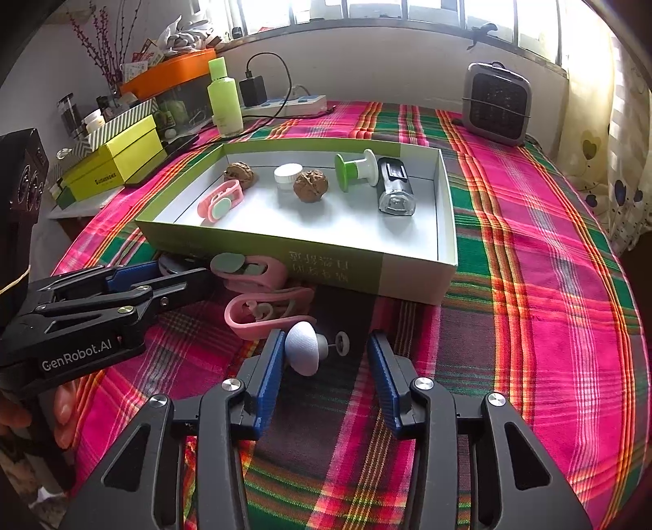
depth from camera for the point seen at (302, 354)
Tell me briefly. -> 10.7 cm.
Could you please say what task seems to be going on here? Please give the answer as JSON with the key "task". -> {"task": "picking up small objects and sorting them into an open box"}
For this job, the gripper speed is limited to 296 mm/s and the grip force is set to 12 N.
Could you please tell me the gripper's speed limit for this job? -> 296 mm/s
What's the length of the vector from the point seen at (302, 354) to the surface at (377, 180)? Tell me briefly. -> The distance is about 15.7 cm.
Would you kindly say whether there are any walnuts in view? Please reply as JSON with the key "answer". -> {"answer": "yes"}
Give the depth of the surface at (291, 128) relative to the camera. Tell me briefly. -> Looks like 34.1 cm.
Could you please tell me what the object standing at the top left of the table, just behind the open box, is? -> It is a light green bottle.
